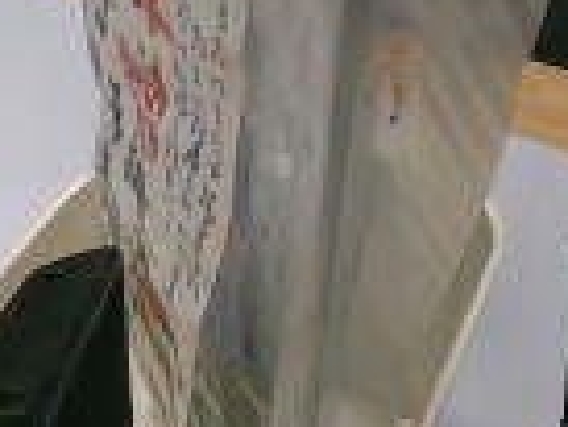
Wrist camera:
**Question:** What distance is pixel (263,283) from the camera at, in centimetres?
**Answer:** Maybe 14 centimetres.

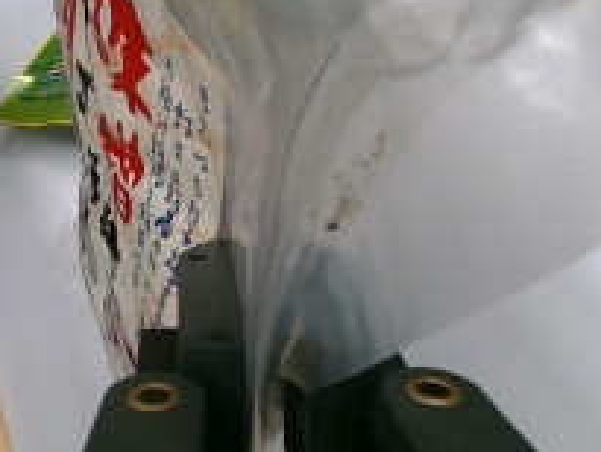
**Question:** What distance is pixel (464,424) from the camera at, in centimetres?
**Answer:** Maybe 7 centimetres.

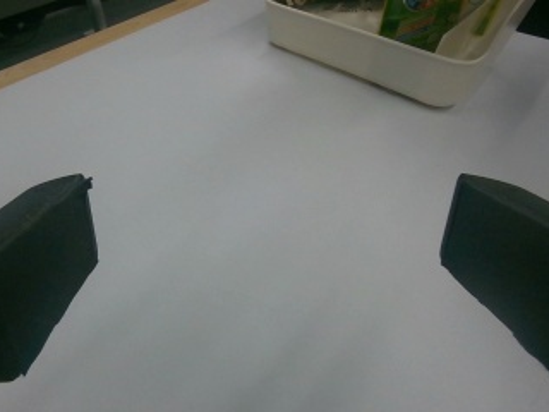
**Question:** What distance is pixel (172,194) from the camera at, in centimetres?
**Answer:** Maybe 26 centimetres.

